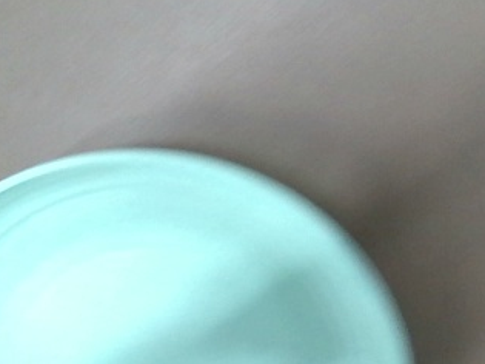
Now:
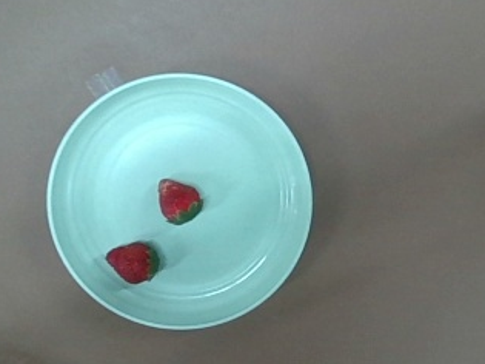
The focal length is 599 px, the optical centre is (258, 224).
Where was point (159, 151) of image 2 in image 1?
[94, 304]
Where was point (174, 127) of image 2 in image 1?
[114, 252]
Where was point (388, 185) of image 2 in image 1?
out of view
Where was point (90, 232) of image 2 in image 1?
out of view
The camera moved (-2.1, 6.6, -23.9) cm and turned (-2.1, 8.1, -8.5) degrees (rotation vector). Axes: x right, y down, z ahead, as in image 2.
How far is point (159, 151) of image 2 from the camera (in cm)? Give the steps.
In image 1: (94, 304)
Lens distortion: small
Without the rotation = (94, 304) rotated by (2.1, -8.1, 8.5) degrees = (-9, 253)
Disparity in x = -9 - 159 = -168 px
Pixels from centre = -9 - 258 = -267 px
Depth = (focal length * move right - pixels from centre * move ahead) / disparity = (599 * (-2.1) - (-267) * (-23.9)) / (-168) = (-1257.9 - 6381.3) / (-168) = -7639.2 / (-168) = 45.5 cm
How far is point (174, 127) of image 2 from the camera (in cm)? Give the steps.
In image 1: (114, 252)
Lens distortion: small
Without the rotation = (114, 252) rotated by (2.1, -8.1, 8.5) degrees = (20, 202)
Disparity in x = 20 - 174 = -154 px
Pixels from centre = 20 - 258 = -238 px
Depth = (focal length * move right - pixels from centre * move ahead) / disparity = (599 * (-2.1) - (-238) * (-23.9)) / (-154) = (-1257.9 - 5688.2) / (-154) = -6946.1 / (-154) = 45.1 cm
